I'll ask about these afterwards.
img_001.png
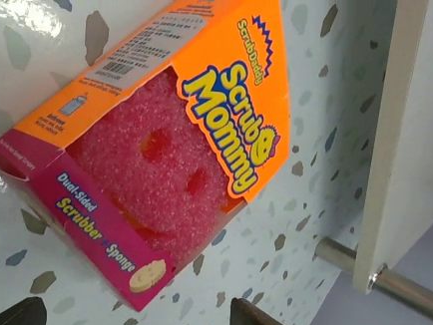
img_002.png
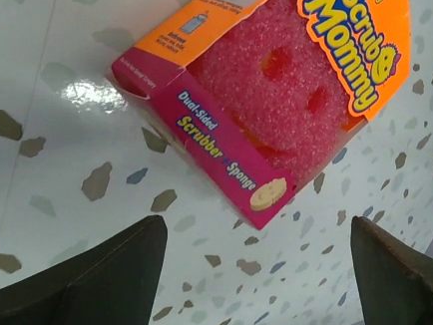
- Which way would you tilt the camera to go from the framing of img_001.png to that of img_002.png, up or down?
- down
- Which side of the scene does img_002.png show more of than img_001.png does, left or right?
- left
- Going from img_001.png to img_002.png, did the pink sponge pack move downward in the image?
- no
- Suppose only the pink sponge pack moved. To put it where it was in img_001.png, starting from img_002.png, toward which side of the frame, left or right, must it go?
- left
